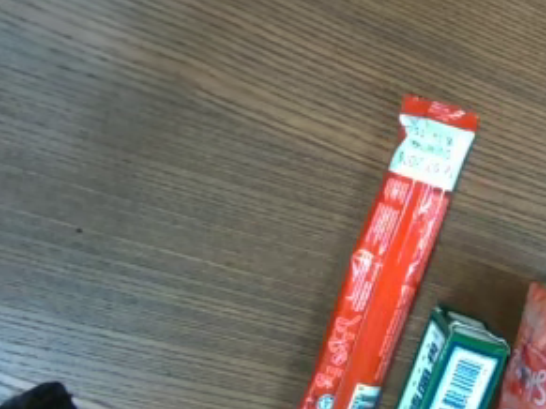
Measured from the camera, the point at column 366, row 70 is 234 millimetres away.
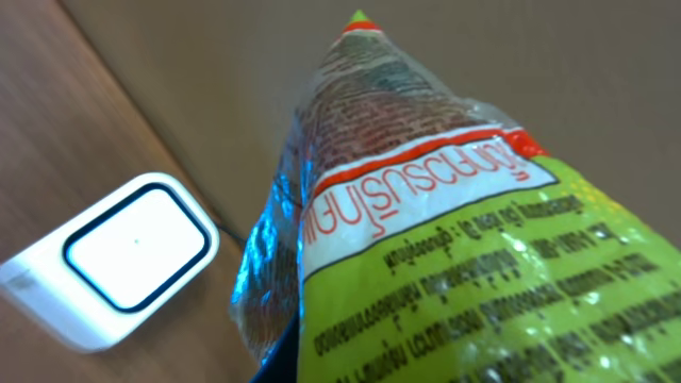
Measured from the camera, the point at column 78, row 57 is 321 millimetres away.
